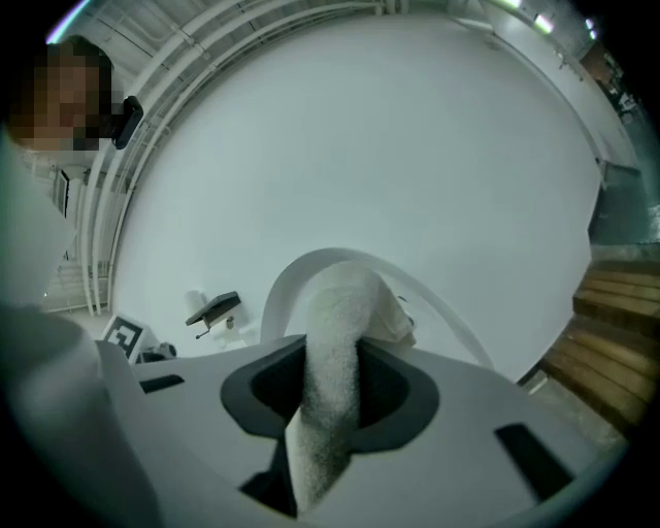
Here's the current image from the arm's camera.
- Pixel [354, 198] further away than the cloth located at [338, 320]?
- Yes.
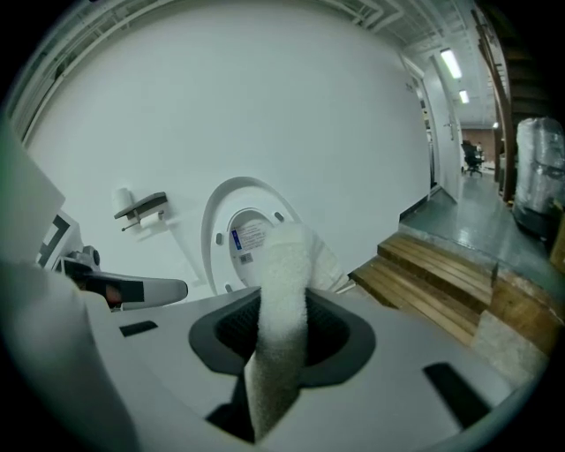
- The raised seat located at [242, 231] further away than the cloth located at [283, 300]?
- Yes.
